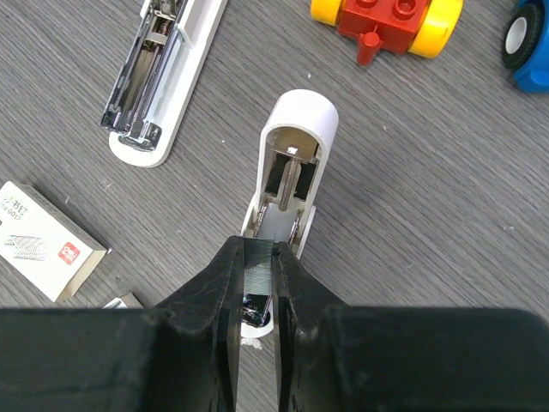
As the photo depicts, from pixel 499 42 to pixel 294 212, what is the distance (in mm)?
129

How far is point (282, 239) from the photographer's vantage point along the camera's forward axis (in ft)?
0.525

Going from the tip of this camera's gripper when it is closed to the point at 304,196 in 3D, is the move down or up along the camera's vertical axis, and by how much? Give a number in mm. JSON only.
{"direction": "up", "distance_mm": 21}

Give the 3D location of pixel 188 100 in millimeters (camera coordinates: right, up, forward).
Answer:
(-43, 52, 183)

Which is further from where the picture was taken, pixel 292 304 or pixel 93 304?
pixel 93 304

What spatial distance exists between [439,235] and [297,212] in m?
0.070

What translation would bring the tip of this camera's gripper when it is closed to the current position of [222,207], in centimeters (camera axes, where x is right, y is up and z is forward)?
(-1.9, 1.7, 3.1)

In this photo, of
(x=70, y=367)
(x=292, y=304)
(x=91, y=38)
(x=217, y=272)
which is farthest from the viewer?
(x=91, y=38)

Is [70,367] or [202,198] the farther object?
[202,198]

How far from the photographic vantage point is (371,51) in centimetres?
15.8

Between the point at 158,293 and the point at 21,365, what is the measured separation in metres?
0.156

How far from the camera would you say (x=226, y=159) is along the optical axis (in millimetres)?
182

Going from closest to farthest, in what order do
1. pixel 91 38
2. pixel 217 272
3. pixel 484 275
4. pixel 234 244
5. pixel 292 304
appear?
pixel 292 304 → pixel 217 272 → pixel 234 244 → pixel 484 275 → pixel 91 38

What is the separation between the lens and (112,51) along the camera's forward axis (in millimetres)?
190

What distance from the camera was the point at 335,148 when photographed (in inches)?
7.06

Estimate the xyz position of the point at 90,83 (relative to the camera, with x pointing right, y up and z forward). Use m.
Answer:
(-0.096, 0.064, 0.190)

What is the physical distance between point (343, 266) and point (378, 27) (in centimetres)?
10.6

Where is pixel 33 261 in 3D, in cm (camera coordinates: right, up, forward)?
(-11.1, -2.6, 16.8)

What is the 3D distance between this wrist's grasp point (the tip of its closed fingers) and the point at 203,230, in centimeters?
4.2

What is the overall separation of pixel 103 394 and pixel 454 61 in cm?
19.9

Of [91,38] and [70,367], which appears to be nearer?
[70,367]

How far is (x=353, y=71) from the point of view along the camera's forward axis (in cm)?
18.2

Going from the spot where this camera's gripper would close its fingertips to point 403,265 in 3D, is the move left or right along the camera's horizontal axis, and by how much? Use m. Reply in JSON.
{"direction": "right", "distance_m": 0.067}

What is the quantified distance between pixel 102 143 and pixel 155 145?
34 millimetres

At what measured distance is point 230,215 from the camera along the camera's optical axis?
0.180m

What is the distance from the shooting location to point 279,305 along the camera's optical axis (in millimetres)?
85

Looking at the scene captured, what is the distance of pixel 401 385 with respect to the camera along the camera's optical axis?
0.030 metres
